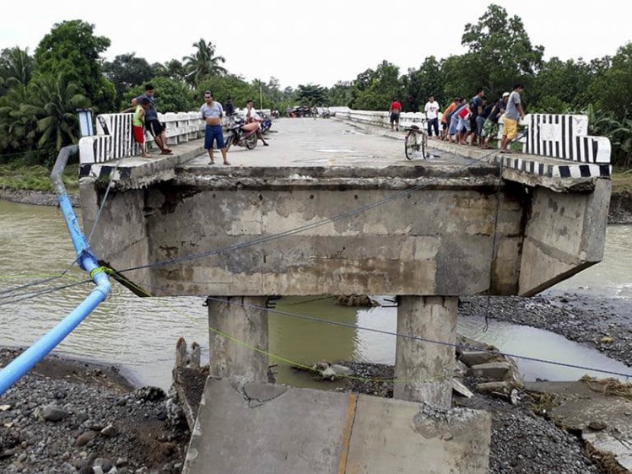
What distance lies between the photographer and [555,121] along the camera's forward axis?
7.37 metres

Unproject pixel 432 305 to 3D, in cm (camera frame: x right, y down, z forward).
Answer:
(163, 96, 791)

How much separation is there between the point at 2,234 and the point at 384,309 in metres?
18.8

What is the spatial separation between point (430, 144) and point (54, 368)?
974 centimetres

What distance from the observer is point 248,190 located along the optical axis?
24.6 ft

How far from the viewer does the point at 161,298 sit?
57.0 ft

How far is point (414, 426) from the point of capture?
5977 millimetres

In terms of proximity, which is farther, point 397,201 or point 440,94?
point 440,94

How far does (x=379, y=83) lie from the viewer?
47.4 metres

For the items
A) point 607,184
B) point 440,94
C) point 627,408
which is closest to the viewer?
point 607,184

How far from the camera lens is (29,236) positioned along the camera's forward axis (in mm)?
25511

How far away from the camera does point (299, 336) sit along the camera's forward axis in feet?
48.4

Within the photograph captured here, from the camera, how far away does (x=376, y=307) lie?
1699cm

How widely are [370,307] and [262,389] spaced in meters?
10.9

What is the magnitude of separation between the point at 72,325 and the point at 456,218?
5379mm

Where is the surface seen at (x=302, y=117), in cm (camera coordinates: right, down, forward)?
(-114, -1001, 4708)

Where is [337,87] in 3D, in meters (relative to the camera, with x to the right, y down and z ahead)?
(2.74, -18.77, 70.52)

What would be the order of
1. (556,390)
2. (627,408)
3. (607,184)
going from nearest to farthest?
(607,184) → (627,408) → (556,390)

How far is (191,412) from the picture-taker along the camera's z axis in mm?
8404

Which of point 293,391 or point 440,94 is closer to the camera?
point 293,391

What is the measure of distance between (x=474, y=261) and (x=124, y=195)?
15.4 ft

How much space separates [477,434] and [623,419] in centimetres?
437

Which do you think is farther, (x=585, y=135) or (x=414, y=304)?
(x=414, y=304)
